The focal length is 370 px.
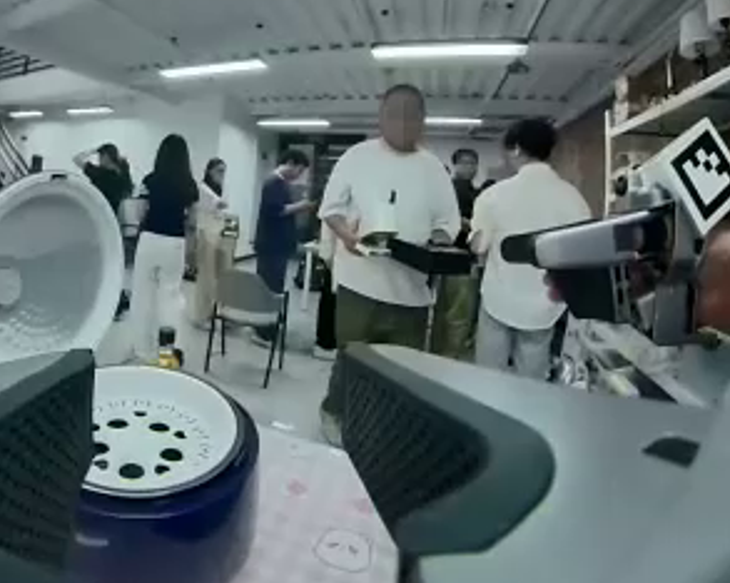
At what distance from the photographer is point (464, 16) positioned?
9.358ft

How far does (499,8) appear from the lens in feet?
8.869

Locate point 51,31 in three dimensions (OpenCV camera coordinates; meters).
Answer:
(-2.979, -2.473, 2.202)

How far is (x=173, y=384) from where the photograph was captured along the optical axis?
0.486 m

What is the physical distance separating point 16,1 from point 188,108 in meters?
2.477

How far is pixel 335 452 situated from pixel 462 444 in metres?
0.789

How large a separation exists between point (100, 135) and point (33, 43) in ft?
5.003

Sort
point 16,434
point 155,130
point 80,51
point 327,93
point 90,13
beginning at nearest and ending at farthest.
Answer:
point 16,434 → point 90,13 → point 80,51 → point 155,130 → point 327,93

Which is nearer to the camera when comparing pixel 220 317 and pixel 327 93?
pixel 220 317

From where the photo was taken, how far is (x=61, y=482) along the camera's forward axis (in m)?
0.069

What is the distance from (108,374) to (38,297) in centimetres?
14.5

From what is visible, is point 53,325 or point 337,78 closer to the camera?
point 53,325

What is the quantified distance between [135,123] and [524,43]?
4.321 meters

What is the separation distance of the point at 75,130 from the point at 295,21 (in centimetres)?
321.3

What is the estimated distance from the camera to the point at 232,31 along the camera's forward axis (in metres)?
2.869

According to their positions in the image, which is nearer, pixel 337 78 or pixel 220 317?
pixel 220 317

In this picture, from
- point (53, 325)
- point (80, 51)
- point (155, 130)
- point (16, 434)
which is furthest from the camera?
point (155, 130)

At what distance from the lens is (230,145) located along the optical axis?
14.154 feet

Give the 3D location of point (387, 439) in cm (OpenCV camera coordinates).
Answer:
(0.6, 3.4, 9.2)

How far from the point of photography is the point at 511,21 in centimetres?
292.6

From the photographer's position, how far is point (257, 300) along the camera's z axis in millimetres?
2450

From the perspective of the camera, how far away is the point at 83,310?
43.8 centimetres

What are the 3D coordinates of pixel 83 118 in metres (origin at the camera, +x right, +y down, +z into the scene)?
(-3.469, -2.056, 3.476)
